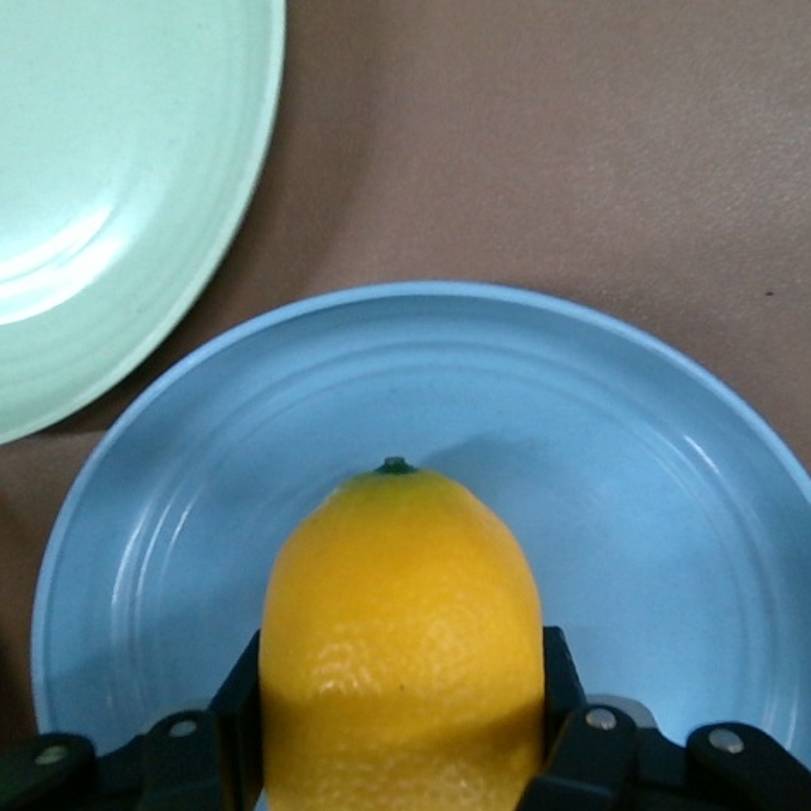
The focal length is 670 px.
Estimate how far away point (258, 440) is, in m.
0.162
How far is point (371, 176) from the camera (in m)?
0.164
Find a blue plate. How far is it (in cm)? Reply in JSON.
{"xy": [682, 542], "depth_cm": 16.1}
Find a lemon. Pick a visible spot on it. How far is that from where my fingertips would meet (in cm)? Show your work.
Where the fingertips would meet: at (408, 657), depth: about 16.4 cm
Lemon: at (401, 662), depth: about 11.3 cm
Ahead = object depth - fingertip depth = 11.3 - 16.4 = -5.1 cm
Right of the fingertips: about 0.2 cm
Down from the fingertips: about -1.7 cm
Straight-line distance = sqrt(ahead^2 + right^2 + down^2) = sqrt((-5.1)^2 + 0.2^2 + (-1.7)^2) = 5.4 cm
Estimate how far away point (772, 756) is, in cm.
10.1
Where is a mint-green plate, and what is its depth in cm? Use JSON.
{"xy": [83, 138], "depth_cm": 15.8}
